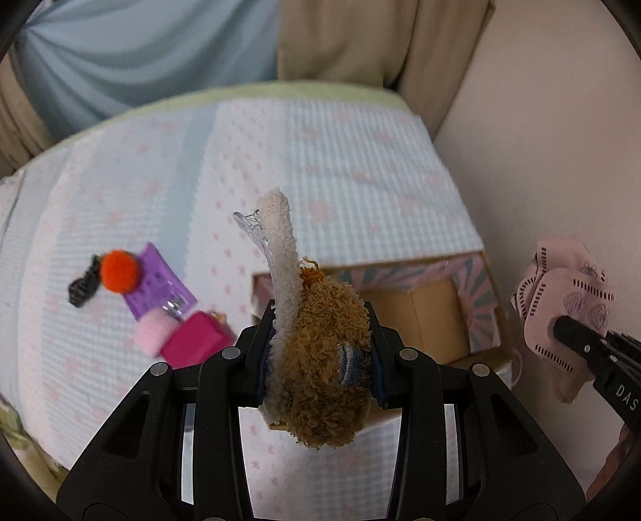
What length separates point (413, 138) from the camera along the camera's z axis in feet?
1.76

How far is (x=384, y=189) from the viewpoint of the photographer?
0.45 m

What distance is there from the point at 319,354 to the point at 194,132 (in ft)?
2.02

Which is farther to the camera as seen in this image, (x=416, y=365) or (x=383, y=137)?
(x=383, y=137)

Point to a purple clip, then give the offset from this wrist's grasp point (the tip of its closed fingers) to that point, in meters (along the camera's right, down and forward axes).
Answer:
[160, 281], offset (-0.262, 0.014, 0.214)

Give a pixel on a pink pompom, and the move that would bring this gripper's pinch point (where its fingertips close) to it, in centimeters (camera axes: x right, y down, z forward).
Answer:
[152,335], offset (-23.5, 8.3, 14.4)

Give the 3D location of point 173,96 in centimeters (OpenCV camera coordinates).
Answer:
(-53.9, -57.4, 65.6)

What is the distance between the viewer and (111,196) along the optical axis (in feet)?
1.34

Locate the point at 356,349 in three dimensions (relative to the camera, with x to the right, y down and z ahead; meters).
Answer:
(0.014, 0.038, 0.089)

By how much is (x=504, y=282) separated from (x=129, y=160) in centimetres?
98.8

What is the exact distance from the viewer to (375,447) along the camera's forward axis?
0.838 feet

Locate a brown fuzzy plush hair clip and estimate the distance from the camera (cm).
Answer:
(325, 361), 8.6 cm

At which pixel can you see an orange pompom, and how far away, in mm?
[119,271], 307 mm

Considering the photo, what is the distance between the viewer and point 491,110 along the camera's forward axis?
438 millimetres

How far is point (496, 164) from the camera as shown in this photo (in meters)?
0.47

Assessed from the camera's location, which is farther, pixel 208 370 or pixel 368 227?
pixel 368 227

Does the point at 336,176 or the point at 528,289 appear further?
the point at 336,176

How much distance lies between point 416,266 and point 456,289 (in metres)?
0.11

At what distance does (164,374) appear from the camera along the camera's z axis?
6.3 cm

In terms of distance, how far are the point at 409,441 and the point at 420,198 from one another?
46.8 centimetres

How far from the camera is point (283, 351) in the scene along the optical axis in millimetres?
90

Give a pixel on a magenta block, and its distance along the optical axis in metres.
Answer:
(196, 341), 0.286 metres

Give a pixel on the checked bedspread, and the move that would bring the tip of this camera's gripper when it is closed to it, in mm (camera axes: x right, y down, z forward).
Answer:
[341, 168], offset (43, -198, 337)
